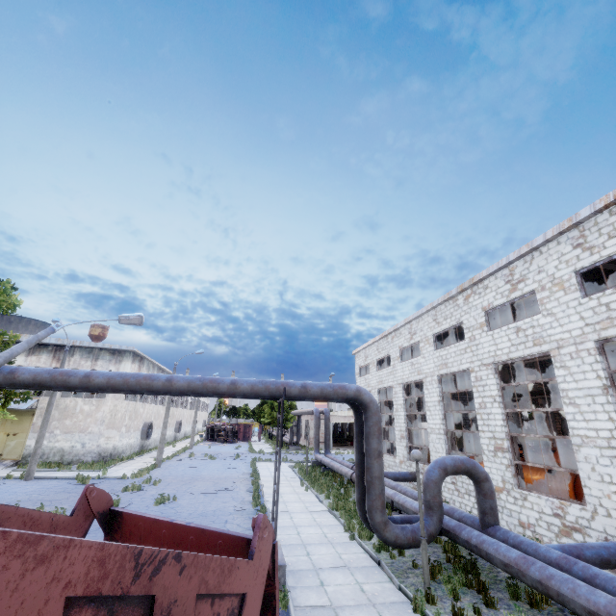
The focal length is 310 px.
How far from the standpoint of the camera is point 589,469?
9.97 metres

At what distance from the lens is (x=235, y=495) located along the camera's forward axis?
699 inches

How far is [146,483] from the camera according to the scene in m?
19.8

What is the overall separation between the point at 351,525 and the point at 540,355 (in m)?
9.99

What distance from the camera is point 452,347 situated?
17.3 m

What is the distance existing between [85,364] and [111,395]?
3825mm

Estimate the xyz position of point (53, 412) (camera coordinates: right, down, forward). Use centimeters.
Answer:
(-2203, 904, 2666)

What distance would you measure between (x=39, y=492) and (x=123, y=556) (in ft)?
72.5

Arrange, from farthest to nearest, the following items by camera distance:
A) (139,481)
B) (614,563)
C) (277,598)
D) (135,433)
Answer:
(135,433) > (139,481) > (614,563) > (277,598)

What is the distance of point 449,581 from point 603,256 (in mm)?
11028

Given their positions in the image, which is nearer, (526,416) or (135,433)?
(135,433)

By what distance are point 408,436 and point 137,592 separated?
72.7 ft

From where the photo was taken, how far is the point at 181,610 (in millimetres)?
2332

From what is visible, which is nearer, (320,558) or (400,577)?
(400,577)

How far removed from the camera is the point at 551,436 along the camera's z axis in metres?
11.5

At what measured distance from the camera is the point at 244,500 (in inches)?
639

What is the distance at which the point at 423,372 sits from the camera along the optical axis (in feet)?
65.7

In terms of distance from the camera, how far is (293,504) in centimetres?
1612

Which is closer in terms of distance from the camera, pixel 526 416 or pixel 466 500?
pixel 466 500

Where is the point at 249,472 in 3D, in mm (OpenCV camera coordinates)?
(-4818, 13578, 25484)

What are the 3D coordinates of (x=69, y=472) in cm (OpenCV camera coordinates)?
(-1789, 1232, 2312)

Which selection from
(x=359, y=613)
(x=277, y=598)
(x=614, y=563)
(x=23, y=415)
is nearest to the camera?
(x=277, y=598)

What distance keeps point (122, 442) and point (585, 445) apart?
34042mm
